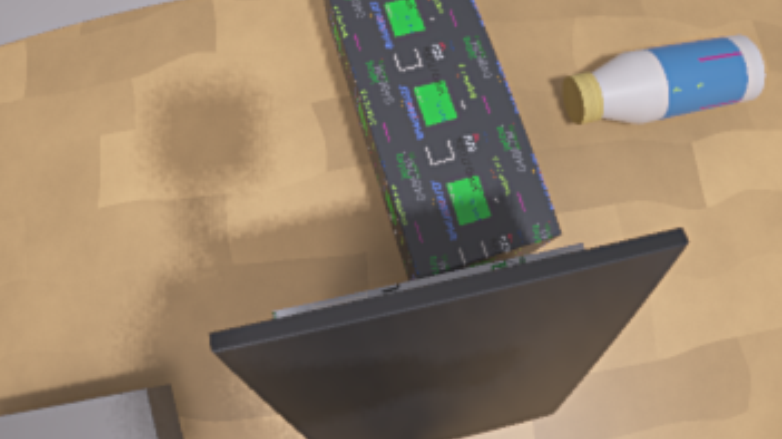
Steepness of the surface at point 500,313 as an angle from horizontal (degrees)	70
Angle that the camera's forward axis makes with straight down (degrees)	11
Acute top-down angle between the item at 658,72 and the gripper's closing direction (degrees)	17
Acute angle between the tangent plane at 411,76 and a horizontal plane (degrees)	0
